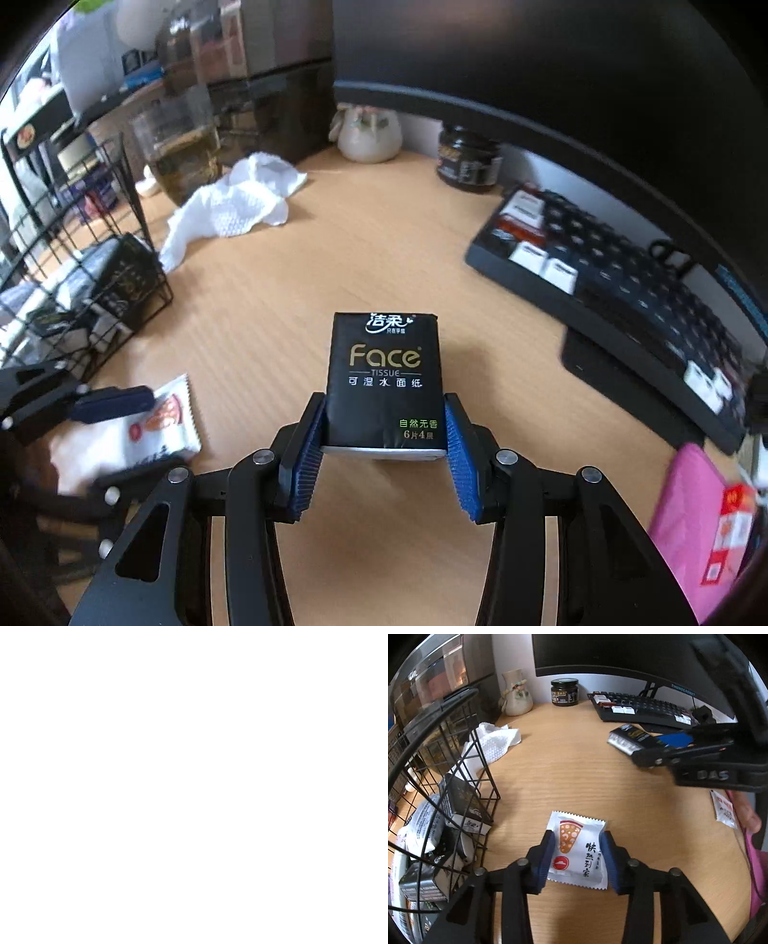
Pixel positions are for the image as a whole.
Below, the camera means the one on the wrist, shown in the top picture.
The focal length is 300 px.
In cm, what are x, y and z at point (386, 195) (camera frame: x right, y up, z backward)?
(0.3, 11.4, -24.8)

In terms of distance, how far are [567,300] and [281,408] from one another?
17.9 cm

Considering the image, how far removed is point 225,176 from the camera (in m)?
0.242

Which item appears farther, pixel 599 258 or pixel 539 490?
pixel 599 258

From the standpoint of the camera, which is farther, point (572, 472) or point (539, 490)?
point (572, 472)

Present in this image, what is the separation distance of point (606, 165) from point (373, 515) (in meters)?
0.188

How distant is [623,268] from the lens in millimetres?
163

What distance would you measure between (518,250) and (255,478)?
187 millimetres

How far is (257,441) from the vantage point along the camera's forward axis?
5.22 inches

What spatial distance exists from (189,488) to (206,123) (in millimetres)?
307

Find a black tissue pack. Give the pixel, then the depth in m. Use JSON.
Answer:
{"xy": [385, 380], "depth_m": 0.111}

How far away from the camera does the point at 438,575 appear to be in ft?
0.317

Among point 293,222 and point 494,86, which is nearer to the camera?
point 494,86

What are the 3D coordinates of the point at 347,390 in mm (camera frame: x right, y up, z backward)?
(-13, -25, -110)

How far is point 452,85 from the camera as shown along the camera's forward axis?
0.345 ft

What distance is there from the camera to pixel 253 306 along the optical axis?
179 millimetres

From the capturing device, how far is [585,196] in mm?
219

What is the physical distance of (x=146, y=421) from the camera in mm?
131
